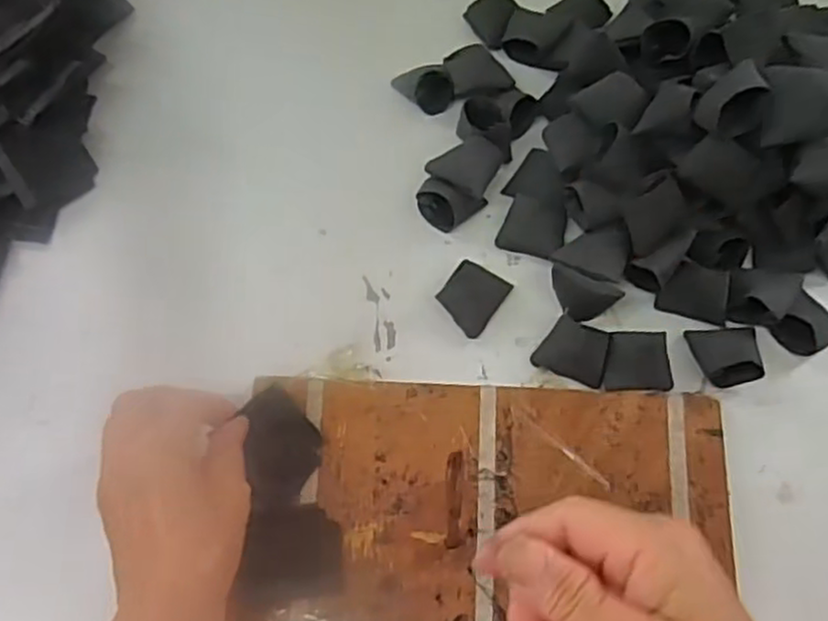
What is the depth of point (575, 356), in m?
0.418
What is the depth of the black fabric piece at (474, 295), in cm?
44.3
